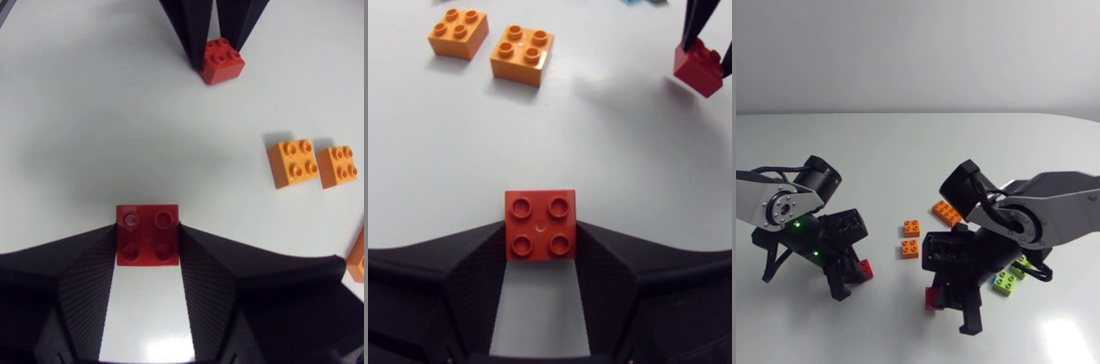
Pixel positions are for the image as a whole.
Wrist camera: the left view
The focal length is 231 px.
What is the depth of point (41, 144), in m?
0.163
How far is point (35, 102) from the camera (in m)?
0.173
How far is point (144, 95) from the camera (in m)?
0.173
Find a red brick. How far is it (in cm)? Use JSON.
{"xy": [146, 235], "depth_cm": 11.2}
